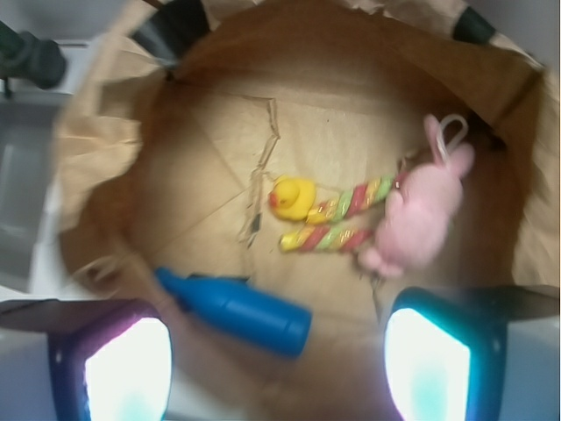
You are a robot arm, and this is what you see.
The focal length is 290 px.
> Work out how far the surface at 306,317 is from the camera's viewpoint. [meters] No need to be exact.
0.19
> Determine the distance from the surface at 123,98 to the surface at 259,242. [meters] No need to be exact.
0.13
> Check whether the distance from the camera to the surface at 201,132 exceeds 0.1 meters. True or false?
True
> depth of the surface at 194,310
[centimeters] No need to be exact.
19
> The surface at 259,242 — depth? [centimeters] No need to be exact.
22
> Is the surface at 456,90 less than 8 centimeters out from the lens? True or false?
False
